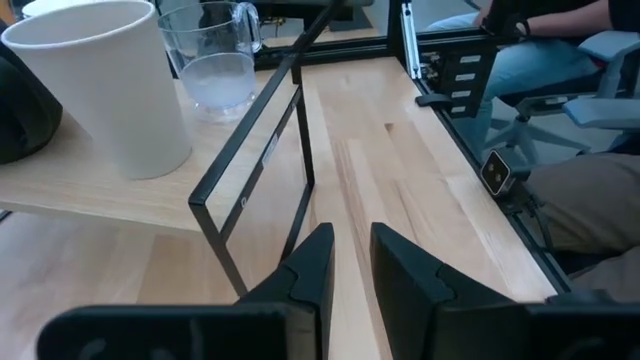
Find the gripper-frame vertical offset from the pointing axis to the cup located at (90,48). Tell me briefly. Go 65 mm up.
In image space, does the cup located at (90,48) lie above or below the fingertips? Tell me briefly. The cup located at (90,48) appears above the fingertips in the photo.
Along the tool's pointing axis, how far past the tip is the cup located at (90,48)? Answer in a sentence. Ignoring sideways offset, the cup located at (90,48) is ahead of the fingertips along the gripper's pointing direction by 86 mm.
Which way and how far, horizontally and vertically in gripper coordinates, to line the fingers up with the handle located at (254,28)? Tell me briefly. Shift 75 mm left and 89 mm up.
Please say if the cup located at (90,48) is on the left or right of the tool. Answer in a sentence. The cup located at (90,48) is positioned to the gripper's left.
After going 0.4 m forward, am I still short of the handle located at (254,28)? nope
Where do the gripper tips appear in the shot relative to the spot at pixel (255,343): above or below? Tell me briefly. The gripper tips appear above the spot at pixel (255,343) in the shot.
